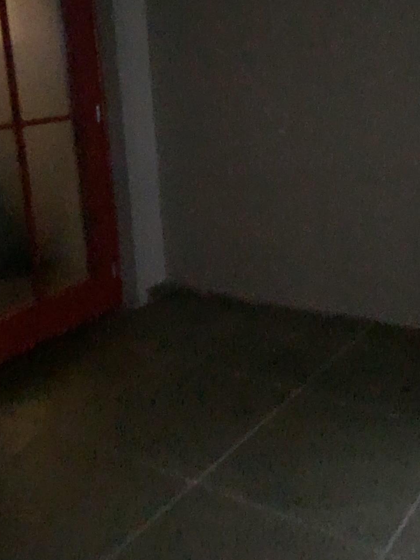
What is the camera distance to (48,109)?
380 centimetres

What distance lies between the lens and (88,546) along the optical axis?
2149 millimetres

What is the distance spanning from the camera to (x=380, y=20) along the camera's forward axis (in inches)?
119

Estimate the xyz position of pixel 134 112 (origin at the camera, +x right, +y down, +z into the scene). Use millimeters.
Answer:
(-425, -938, 3907)

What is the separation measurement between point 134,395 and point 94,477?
0.60 metres

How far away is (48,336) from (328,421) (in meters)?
1.58

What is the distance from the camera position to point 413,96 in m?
3.03

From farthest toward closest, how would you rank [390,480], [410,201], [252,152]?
[252,152] > [410,201] > [390,480]

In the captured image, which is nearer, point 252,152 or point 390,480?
point 390,480

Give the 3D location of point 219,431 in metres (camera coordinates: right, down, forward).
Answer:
(0.04, 0.58, 2.72)

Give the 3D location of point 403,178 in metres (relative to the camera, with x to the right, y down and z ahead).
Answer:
(0.89, -0.47, 3.18)

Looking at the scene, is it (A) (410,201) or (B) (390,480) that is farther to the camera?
(A) (410,201)

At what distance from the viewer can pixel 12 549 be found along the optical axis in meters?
2.16

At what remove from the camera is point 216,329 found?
366 centimetres

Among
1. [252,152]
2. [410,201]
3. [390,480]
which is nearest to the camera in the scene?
[390,480]

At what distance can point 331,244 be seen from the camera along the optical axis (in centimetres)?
351

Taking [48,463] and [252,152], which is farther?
[252,152]

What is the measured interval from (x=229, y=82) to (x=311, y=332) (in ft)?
4.42

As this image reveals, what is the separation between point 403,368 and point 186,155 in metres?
1.67

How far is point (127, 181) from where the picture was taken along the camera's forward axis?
3963mm

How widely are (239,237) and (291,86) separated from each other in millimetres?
884

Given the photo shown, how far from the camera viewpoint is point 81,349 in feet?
11.6

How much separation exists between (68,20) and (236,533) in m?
2.73
